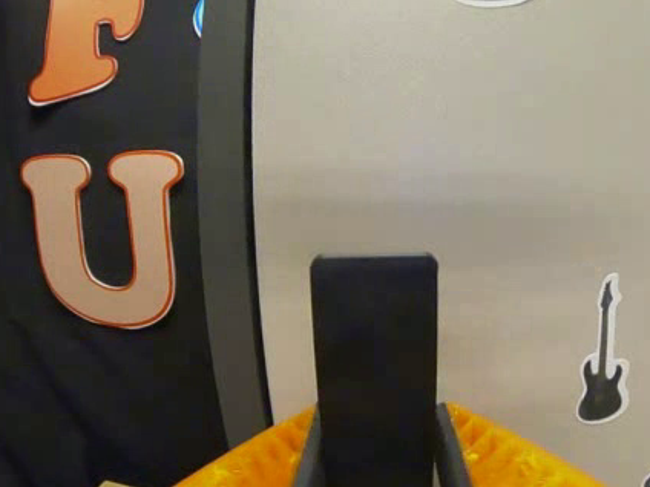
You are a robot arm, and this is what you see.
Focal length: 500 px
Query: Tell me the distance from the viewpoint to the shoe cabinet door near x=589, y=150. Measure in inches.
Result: 5.9
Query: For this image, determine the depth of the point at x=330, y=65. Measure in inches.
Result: 6.1
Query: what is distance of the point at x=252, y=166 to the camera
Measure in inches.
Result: 6.5
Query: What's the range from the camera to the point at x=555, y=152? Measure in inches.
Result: 6.0
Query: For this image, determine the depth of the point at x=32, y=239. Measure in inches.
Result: 28.0
